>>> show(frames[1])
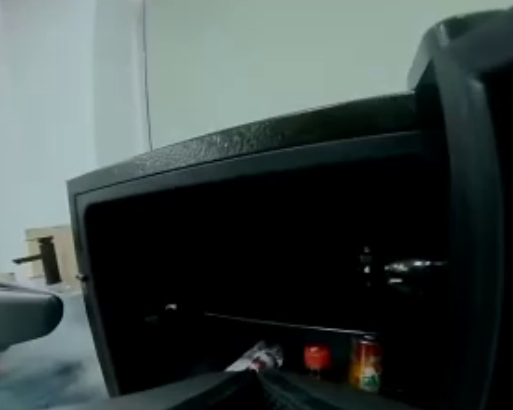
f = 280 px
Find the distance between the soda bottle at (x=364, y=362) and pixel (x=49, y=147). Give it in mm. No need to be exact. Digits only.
1287
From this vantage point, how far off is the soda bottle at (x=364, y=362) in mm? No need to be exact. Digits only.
382
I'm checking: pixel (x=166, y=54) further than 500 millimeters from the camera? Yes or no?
Yes.
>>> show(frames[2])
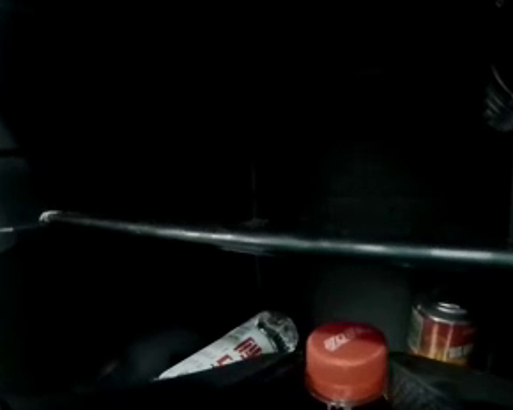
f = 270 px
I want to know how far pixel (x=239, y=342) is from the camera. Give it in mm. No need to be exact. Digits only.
277
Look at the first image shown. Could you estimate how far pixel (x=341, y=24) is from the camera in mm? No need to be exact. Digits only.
699
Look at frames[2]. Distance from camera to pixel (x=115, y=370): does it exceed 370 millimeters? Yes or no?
No.
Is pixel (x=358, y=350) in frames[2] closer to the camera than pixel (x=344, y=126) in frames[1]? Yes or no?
Yes.
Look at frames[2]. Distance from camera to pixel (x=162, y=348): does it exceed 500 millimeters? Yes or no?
No.
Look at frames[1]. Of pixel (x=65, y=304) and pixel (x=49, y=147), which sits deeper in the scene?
pixel (x=49, y=147)
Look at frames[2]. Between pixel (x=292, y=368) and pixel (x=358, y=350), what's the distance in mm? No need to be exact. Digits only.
26
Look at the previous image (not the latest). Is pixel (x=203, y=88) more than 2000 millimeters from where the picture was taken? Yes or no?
No.
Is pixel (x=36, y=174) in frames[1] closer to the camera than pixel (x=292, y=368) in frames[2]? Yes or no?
No.
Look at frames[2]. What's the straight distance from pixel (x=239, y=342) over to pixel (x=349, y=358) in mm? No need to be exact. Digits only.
218
